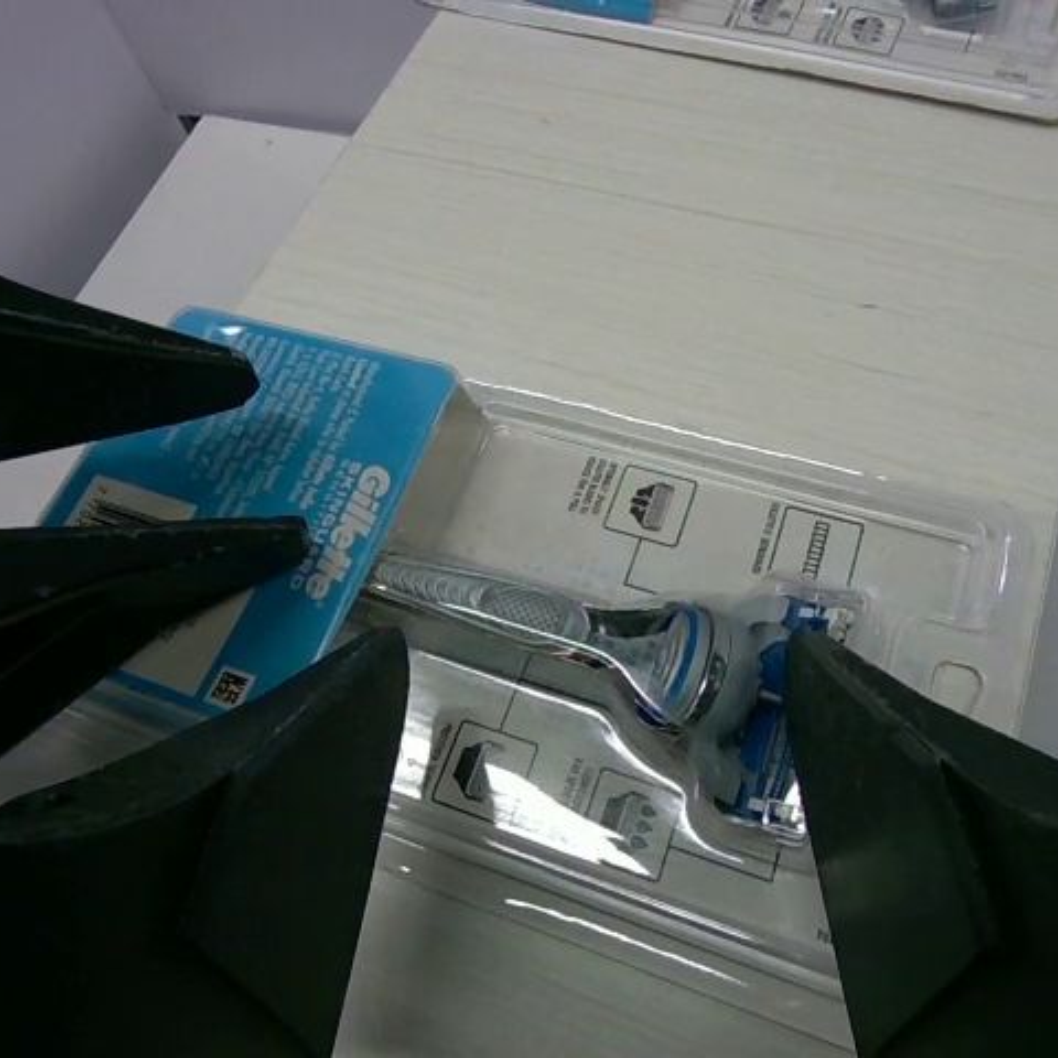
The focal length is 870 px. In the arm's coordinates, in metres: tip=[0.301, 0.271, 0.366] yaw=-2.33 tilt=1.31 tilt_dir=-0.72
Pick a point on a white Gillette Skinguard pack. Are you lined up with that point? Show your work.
White Gillette Skinguard pack: pixel (596, 578)
Spot straight below the gripper: (580, 640)
Error right in the picture ≈ 0.000 m
Error up in the picture ≈ 0.018 m
Picture right, in the arm's axes = (cos(yaw), sin(yaw)) = (cos(-2.33), sin(-2.33)) = (-0.688, -0.725)
Picture up, in the arm's axes = (-sin(yaw), cos(yaw)) = (0.725, -0.688)
Move = error right × picture right + error up × picture up = 0.000 × (-0.688, -0.725) + 0.018 × (0.725, -0.688) = (0.013, -0.012) m
Target = tip + move = (0.301, 0.271) + (0.013, -0.012) = (0.314, 0.259) m
Length of the move = √(0.013² + (-0.012)²) = 0.018 m
Lined up (within 0.02 m)? 0.018 < 0.02, so yes
